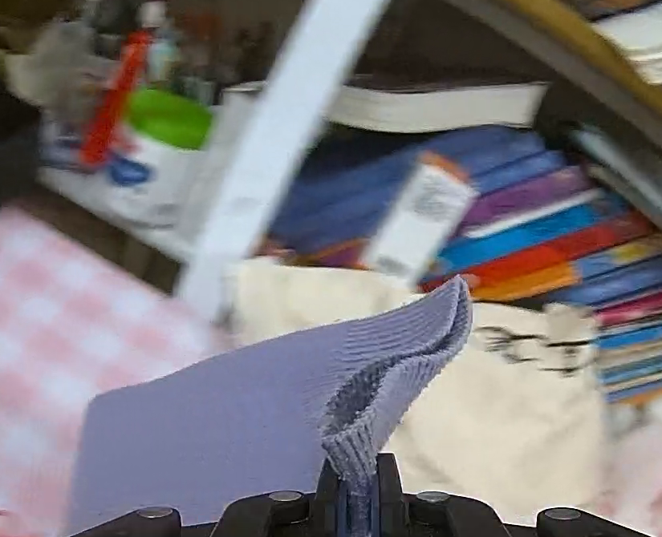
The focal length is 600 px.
What's the 3D distance pixel (14, 341) to pixel (655, 195) in centimeters? Round it.

47 centimetres

What's the 3D distance pixel (511, 179) to pixel (192, 294) in centimeters? Round it.

27 centimetres

What's the 3D distance pixel (112, 4) to pixel (562, 370) in centimeters? Round it.

58 centimetres

What's the depth of pixel (307, 533) in this frame in centimeters? Round it.

10 centimetres

How much further from the lens than pixel (14, 341) is pixel (562, 370) in centimeters? Round it.

12 centimetres

Estimate depth: pixel (511, 179). (in centimeters) Round it.

47 centimetres

Let me know the depth of pixel (192, 294). (in centimeters) Round it.

46 centimetres

Where along the depth axis is pixel (112, 4), counting from the camera in centimeters? Round it.

57 centimetres

